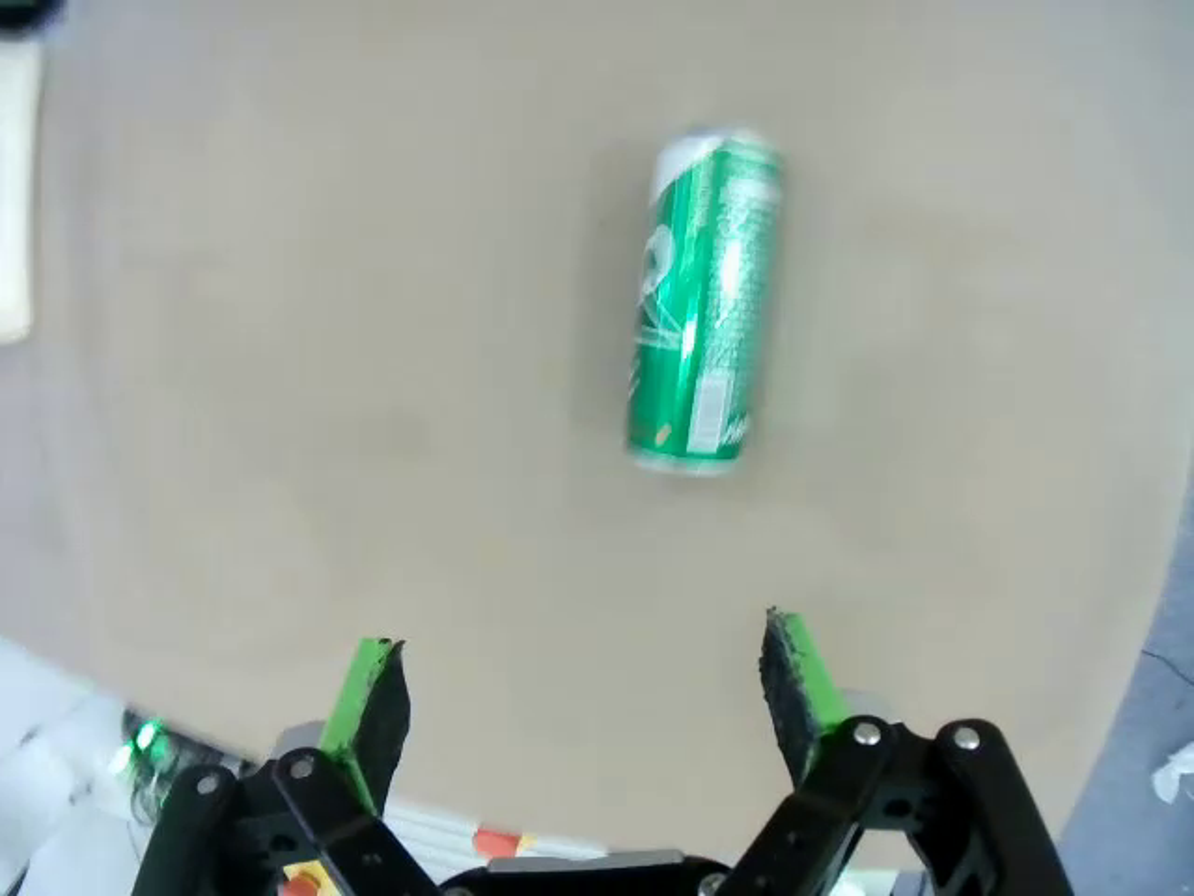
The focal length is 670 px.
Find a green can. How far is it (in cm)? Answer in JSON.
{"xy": [715, 191], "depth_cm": 24.3}
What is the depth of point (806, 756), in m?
0.102
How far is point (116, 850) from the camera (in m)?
0.624
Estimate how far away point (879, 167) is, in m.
0.269
